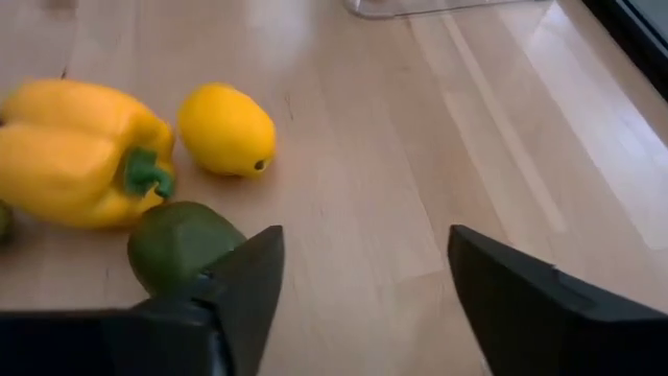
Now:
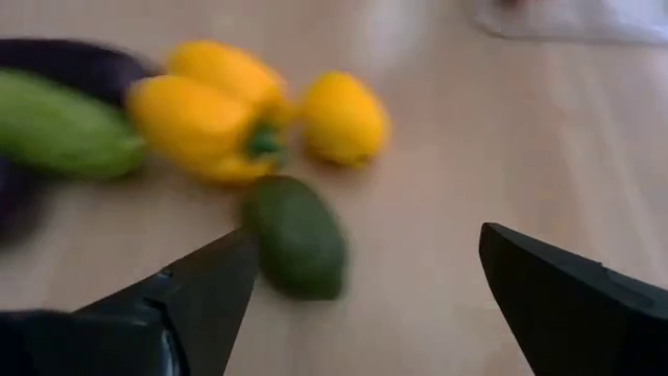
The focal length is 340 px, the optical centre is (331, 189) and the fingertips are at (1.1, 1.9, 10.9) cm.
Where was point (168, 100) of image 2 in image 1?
[14, 154]
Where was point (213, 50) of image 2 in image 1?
[55, 90]
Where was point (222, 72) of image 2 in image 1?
[73, 111]
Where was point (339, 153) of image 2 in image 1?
[232, 165]
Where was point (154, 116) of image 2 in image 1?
[4, 177]
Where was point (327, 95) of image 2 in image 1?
[202, 109]
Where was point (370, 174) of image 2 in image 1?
[270, 180]
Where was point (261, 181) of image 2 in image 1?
[148, 214]
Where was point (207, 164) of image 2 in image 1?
[83, 211]
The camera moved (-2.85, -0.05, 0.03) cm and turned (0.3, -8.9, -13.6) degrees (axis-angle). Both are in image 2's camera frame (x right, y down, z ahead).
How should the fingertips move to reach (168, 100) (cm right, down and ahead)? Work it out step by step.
Same point in image 1: (14, 154)
Lens distortion: small
Corrected for the turn = (14, 154) rotated by (-0.3, 8.9, 13.6) degrees = (115, 100)
Disparity in x = 115 - 168 = -53 px
Pixels from centre = 115 - 331 = -216 px
Depth = (focal length * move right - pixels from centre * move ahead) / disparity = (340 * (-2.85) - (-216) * 0.03) / (-53) = (-969 - (-6.48)) / (-53) = -962.52 / (-53) = 18.2 cm
Right of the camera = (x - centre x) * depth / focal length = (168 - 331) * 18.2 / 340 = -8.7 cm
Down from the camera = (y - centre y) * depth / focal length = (100 - 189) * 18.2 / 340 = -4.8 cm
Offset = (right, down, depth) - fingertips = (-8.7, -4.8, 18.2) - (1.1, 1.9, 10.9) = (-9.8, -6.7, 7.3) cm
Between the fingers? no
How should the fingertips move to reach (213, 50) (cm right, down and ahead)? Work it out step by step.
Same point in image 1: (55, 90)
Lens distortion: small
Corrected for the turn = (55, 90) rotated by (-0.3, 8.9, 13.6) degrees = (160, 51)
Disparity in x = 160 - 213 = -53 px
Pixels from centre = 160 - 331 = -171 px
Depth = (focal length * move right - pixels from centre * move ahead) / disparity = (340 * (-2.85) - (-171) * 0.03) / (-53) = (-969 - (-5.13)) / (-53) = -963.87 / (-53) = 18.2 cm
Right of the camera = (x - centre x) * depth / focal length = (213 - 331) * 18.2 / 340 = -6.3 cm
Down from the camera = (y - centre y) * depth / focal length = (50 - 189) * 18.2 / 340 = -7.4 cm
Offset = (right, down, depth) - fingertips = (-6.3, -7.4, 18.2) - (1.1, 1.9, 10.9) = (-7.4, -9.3, 7.3) cm
Between the fingers? no
